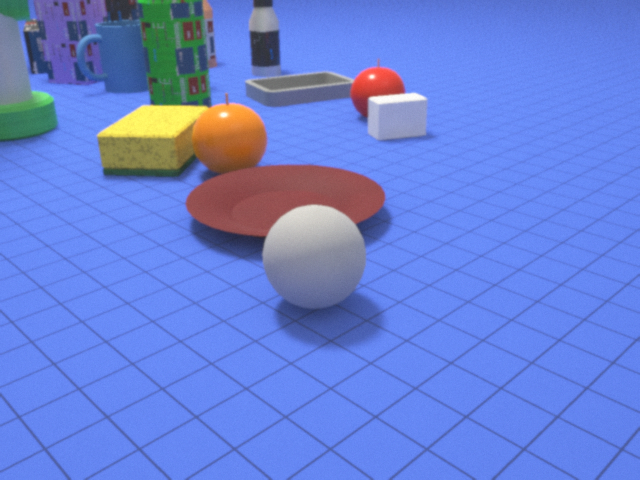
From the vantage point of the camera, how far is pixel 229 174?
1.712ft

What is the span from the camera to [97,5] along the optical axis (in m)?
0.942

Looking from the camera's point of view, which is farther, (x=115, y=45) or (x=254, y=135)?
(x=115, y=45)

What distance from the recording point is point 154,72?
2.380ft

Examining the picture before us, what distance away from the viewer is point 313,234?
32.7cm

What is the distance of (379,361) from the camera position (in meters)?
0.312

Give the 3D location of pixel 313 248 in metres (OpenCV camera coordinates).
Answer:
(-0.003, 0.004, 0.325)

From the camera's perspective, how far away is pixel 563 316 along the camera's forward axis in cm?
34.6

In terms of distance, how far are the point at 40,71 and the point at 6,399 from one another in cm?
87.7

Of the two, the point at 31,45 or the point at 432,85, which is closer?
the point at 432,85

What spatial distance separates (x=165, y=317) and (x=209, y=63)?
2.565 ft

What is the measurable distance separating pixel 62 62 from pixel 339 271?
77.6cm

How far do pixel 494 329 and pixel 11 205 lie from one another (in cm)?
38.5

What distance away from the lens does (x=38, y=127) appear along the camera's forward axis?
27.14 inches

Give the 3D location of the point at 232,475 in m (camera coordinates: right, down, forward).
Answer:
(-0.034, 0.090, 0.246)

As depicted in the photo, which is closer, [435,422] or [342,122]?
[435,422]

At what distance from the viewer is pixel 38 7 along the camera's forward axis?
0.917m
